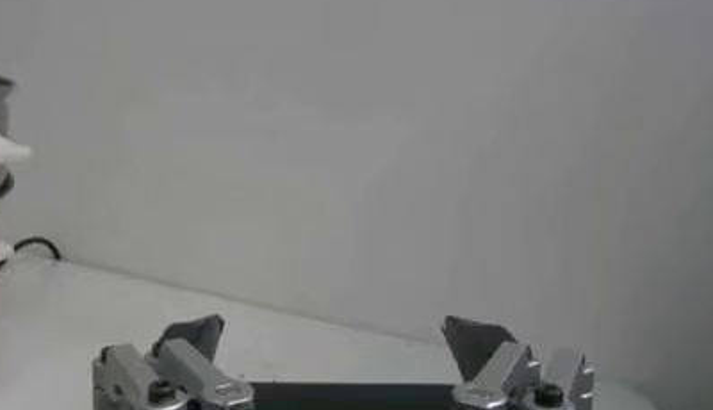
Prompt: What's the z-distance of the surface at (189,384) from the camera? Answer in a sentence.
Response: The estimated depth of the surface at (189,384) from the camera is 0.155 m.

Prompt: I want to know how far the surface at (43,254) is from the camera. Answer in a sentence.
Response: The surface at (43,254) sits 0.670 m from the camera.

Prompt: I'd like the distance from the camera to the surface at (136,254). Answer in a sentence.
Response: The depth of the surface at (136,254) is 0.657 m.

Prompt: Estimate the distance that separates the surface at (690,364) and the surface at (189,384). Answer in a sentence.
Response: A straight line from the surface at (690,364) to the surface at (189,384) would be 0.567 m long.

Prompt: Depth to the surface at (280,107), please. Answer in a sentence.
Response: The camera is separated from the surface at (280,107) by 0.605 m.

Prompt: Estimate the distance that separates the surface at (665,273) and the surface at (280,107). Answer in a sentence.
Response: The segment joining the surface at (665,273) and the surface at (280,107) has a length of 0.401 m.

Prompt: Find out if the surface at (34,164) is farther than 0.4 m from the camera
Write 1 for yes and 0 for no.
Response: 1

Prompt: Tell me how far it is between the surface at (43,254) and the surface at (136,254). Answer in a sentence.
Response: Between the surface at (43,254) and the surface at (136,254), the distance is 0.119 m.

